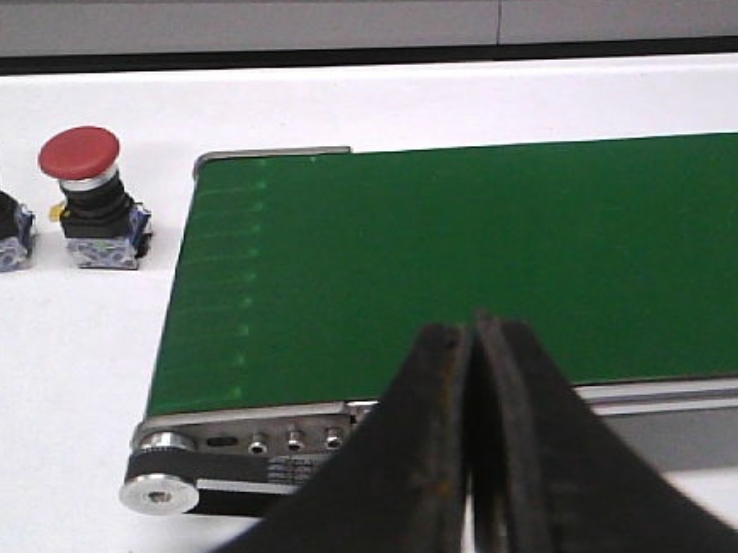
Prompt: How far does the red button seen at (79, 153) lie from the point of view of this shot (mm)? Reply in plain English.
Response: Measured from the camera, the red button seen at (79, 153) is 421 mm away.

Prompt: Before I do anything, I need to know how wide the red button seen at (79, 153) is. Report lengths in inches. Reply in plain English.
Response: To fit around the red button seen at (79, 153), the fingers should spread 1.5 in.

